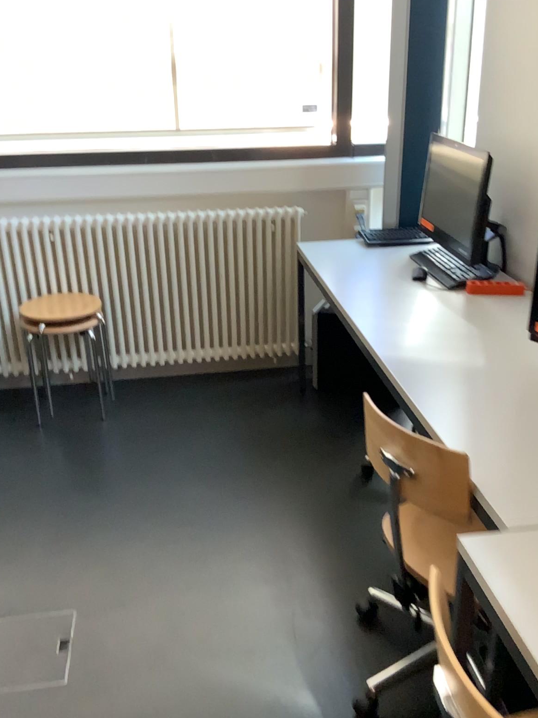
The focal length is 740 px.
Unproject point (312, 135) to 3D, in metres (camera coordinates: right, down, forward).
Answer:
(0.21, -1.09, 3.61)

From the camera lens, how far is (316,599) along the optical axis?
2.22 metres

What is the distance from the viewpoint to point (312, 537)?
2508mm

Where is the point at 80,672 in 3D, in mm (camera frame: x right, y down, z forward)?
(-505, 839, 1990)

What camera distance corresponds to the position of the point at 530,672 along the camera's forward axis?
105 cm

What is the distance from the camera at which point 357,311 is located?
7.97ft

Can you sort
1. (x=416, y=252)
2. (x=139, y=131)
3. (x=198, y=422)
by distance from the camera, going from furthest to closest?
1. (x=139, y=131)
2. (x=198, y=422)
3. (x=416, y=252)

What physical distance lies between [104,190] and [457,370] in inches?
80.8

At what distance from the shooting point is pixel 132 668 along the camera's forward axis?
6.55ft

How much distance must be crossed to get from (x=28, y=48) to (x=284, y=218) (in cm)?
137

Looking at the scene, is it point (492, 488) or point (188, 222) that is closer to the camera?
point (492, 488)

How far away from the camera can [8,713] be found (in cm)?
187

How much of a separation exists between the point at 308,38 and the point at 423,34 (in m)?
0.62

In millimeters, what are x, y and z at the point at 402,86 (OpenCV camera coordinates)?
(572, -1165, 3157)

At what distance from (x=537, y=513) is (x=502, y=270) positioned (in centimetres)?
160

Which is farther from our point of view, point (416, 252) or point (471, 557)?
point (416, 252)

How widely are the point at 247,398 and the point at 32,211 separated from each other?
4.27 feet

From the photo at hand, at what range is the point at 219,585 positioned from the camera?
7.54ft

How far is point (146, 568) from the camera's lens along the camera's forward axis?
238 cm

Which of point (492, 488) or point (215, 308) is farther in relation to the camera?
point (215, 308)

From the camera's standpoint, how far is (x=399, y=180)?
10.8 ft

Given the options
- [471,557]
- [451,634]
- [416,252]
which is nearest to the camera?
[471,557]

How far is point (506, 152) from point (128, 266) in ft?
5.78
